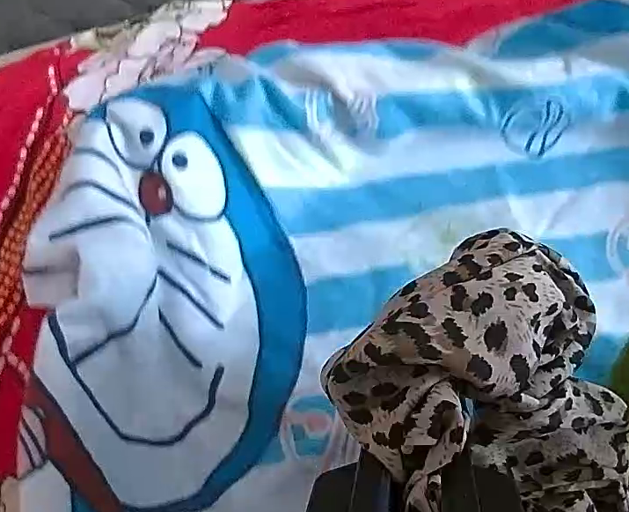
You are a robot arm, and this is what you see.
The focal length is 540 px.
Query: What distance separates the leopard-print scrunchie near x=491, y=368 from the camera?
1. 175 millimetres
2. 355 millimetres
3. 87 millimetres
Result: 3. 87 millimetres
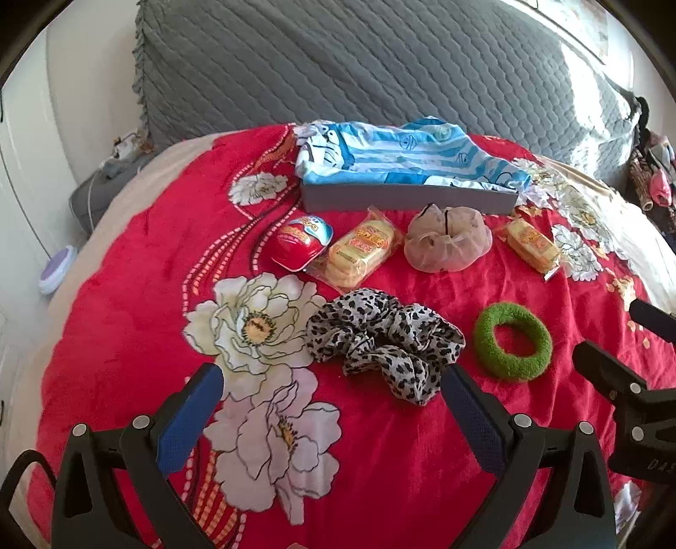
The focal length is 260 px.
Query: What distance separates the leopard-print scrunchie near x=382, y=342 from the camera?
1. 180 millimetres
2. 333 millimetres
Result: 1. 180 millimetres
